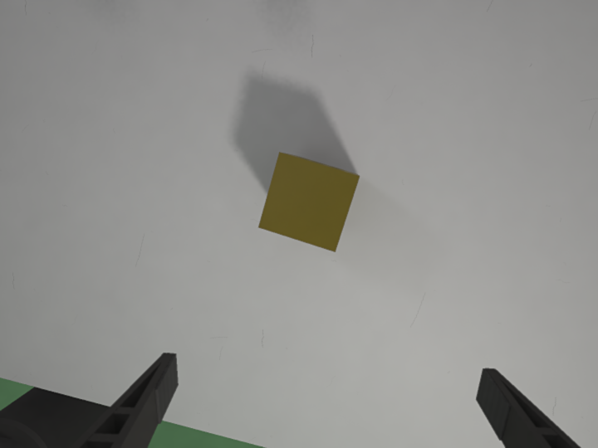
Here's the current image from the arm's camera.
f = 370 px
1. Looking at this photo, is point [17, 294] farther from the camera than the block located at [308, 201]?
Yes
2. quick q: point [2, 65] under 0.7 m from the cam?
Yes
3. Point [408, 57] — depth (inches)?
10.5 in or so.
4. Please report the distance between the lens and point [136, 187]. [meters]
The camera is 0.308 m from point [136, 187].
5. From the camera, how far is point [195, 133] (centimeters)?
Maybe 29.5 cm.
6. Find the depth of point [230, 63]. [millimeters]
283 mm from the camera.
